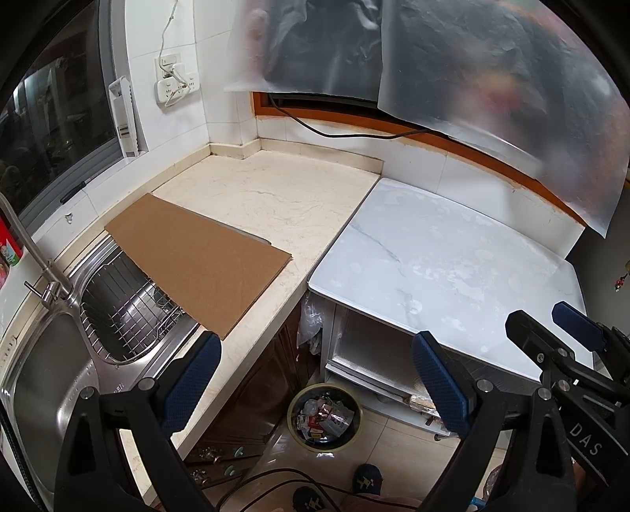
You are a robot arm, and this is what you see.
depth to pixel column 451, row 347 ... 276 mm
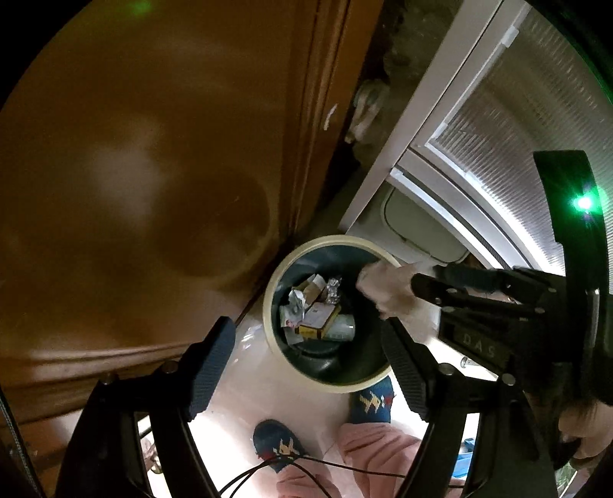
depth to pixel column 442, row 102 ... 128 mm
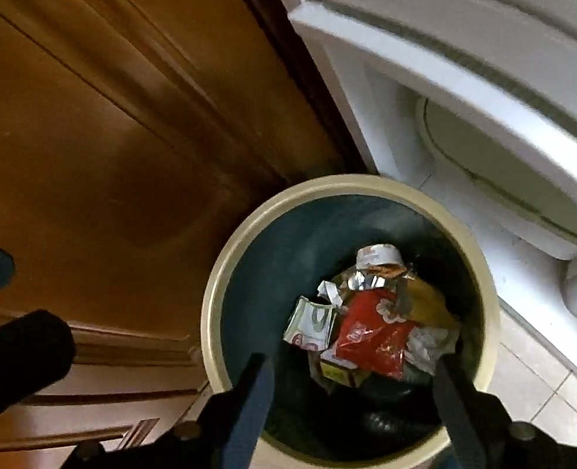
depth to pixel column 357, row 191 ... 284 mm
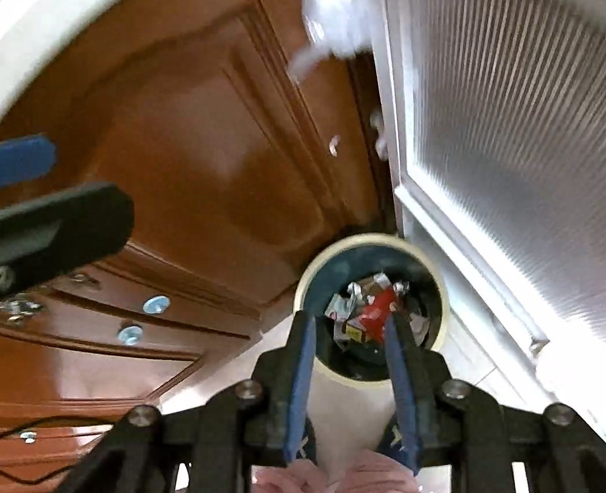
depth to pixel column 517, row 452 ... 59 mm
